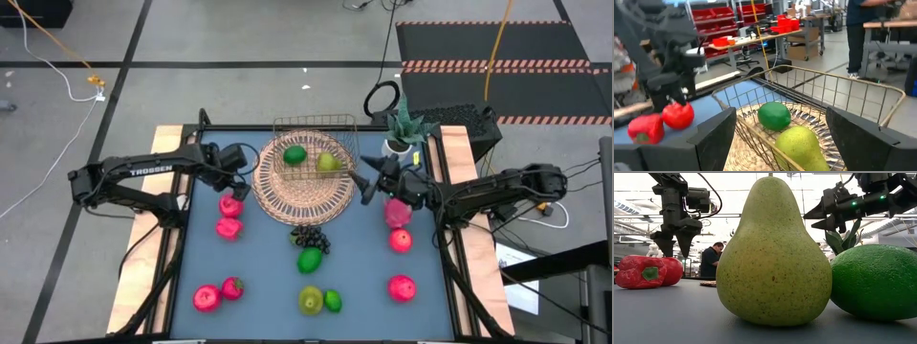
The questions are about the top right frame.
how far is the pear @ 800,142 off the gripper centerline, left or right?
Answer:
right by 0.043 m
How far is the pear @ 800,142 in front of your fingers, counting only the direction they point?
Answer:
0.095 m
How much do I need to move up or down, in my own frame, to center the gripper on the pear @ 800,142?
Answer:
down by 0.108 m
